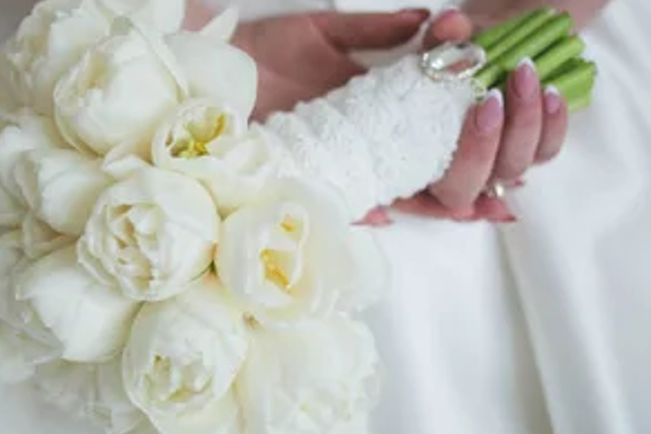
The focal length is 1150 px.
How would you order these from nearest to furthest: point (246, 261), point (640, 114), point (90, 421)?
point (246, 261)
point (90, 421)
point (640, 114)

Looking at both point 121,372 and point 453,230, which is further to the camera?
point 453,230

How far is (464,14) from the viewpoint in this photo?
0.68 metres

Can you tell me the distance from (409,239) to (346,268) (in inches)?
5.9

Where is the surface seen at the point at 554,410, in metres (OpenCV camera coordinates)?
(0.12, 0.10, 0.63)

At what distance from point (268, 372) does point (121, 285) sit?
0.08 meters

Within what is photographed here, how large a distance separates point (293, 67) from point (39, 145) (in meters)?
0.18

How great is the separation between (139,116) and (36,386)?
0.56 ft

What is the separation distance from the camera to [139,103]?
0.50 m

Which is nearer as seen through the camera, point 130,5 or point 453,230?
point 130,5

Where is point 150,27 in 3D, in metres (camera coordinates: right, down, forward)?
(-0.08, -0.09, 0.53)

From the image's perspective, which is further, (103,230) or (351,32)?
(351,32)

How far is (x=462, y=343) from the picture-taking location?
644mm

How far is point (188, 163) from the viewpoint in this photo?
496 mm

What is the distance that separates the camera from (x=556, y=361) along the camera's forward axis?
64 centimetres

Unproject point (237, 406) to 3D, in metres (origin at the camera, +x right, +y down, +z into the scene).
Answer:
(-0.04, 0.09, 0.52)

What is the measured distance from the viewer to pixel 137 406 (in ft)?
1.69

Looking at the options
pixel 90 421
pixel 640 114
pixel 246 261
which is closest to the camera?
pixel 246 261

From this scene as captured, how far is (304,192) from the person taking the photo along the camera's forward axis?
506 millimetres

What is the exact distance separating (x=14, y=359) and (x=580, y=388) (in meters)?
0.29

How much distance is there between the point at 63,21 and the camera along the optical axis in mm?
527

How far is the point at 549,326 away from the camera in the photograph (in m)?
0.64

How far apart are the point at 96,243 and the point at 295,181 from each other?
0.09m
